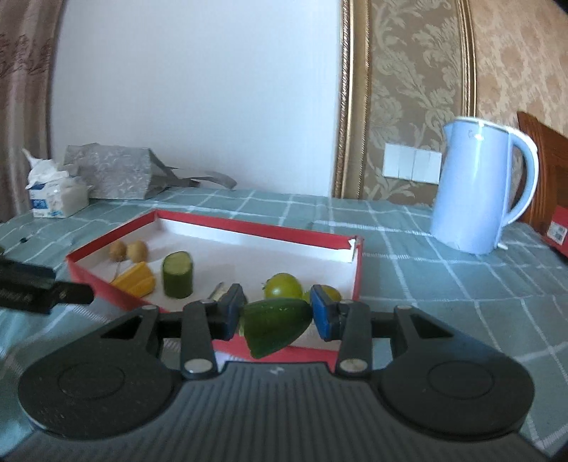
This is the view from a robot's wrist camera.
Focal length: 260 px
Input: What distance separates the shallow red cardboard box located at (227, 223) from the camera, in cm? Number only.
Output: 37.1
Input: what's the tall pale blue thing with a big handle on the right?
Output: a pitcher
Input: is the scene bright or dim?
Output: bright and well lit
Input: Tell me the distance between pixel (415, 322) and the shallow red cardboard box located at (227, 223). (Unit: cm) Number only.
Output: 31.8
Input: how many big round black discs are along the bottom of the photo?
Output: there are two of them.
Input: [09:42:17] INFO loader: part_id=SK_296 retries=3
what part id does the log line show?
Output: the part id is SK_296.
